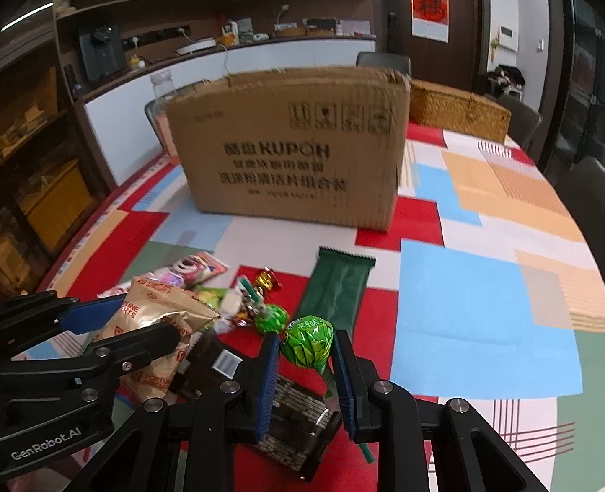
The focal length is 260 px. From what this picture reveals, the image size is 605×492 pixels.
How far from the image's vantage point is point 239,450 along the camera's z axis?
128 mm

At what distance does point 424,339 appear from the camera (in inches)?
6.90

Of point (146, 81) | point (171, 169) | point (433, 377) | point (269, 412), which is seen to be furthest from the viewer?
point (146, 81)

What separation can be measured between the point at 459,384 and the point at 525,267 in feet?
0.564

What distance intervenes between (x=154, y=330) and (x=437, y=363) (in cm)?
18.8

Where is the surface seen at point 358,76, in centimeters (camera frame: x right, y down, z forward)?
(6.7, -21.1, 26.5)

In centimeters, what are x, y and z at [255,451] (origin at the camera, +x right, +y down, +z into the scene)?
(-3.2, 13.4, 12.7)

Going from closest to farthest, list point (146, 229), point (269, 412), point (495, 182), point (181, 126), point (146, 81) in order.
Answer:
point (269, 412), point (181, 126), point (146, 229), point (495, 182), point (146, 81)

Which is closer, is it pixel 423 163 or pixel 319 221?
pixel 319 221

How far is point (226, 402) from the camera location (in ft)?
0.210

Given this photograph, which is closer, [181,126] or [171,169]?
[181,126]

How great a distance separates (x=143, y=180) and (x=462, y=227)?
1.706 ft

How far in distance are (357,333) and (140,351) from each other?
0.491ft

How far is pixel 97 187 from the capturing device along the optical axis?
876 millimetres

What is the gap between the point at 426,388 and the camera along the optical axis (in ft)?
0.485

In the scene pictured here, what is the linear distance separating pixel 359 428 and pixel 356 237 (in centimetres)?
21.4

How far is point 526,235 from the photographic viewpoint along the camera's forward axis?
0.245 m

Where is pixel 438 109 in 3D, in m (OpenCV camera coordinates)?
(0.297, -0.310, 0.456)

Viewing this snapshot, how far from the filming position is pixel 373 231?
0.263m

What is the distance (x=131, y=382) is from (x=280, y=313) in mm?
114

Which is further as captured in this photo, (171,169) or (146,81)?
(146,81)

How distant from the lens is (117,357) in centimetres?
8.0

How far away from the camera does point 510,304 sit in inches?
7.22
